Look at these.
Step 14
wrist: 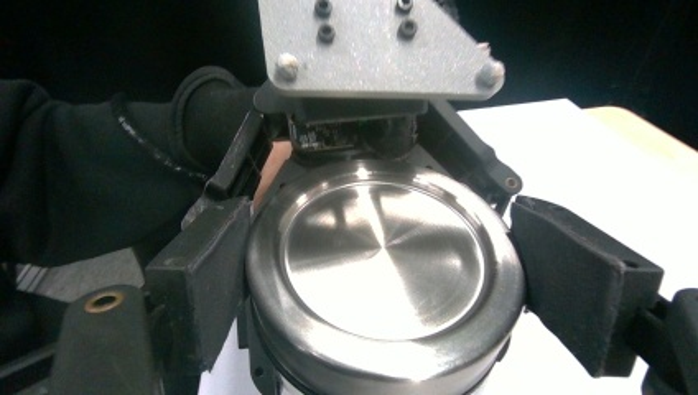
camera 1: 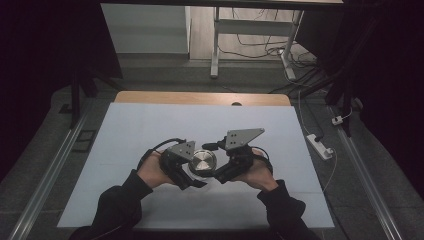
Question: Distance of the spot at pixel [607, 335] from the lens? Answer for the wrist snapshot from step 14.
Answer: 0.067m

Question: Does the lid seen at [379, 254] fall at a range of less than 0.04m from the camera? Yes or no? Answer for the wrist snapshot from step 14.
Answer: no

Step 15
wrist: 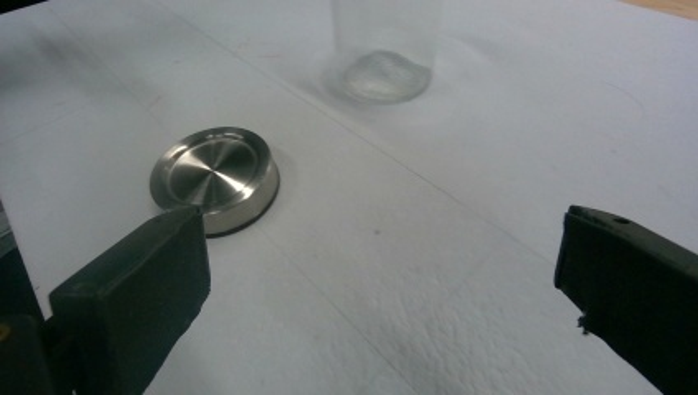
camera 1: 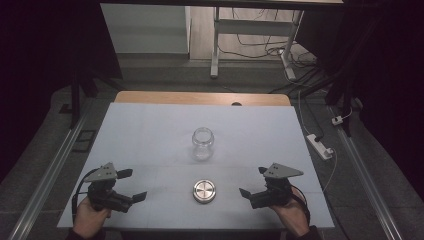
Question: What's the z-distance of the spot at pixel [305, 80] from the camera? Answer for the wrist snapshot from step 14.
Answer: 0.088m

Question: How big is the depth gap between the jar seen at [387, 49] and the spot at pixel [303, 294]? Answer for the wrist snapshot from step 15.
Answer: 0.067m

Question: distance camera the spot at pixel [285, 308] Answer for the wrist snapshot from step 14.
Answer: 0.076m

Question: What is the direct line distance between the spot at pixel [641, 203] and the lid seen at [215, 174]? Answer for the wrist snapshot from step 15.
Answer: 0.240m

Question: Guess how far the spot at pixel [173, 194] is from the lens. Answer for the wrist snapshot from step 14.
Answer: 0.268m

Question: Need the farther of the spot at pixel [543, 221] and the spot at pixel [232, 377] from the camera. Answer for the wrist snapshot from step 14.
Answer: the spot at pixel [232, 377]

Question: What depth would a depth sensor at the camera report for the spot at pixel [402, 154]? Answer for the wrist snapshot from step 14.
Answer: 0.140m

